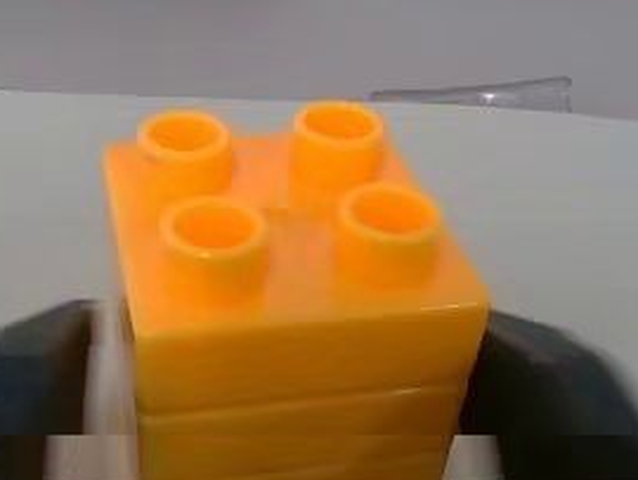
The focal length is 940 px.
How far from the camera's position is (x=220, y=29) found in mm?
225

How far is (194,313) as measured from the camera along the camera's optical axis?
8.6cm

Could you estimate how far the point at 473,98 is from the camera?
20.4 cm

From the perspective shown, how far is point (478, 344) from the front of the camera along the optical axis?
9.2 cm

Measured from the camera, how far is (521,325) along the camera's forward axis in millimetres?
99

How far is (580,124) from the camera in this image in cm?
19.6

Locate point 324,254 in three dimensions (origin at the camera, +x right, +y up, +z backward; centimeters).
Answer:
(0.0, -0.1, -9.4)

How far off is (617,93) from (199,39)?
0.304ft

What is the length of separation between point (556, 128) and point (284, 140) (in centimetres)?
9.6

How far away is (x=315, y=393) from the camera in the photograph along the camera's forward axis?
9.1 centimetres

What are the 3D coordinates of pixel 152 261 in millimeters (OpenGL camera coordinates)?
(-17, -2, -92)

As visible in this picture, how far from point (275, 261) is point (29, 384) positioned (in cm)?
2.6

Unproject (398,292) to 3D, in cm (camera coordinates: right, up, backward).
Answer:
(0.7, -0.5, -9.0)

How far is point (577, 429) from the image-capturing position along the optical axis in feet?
0.269

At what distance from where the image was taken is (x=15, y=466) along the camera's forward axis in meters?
0.074

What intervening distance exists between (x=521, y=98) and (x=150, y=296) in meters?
0.135

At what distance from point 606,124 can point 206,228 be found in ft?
0.417
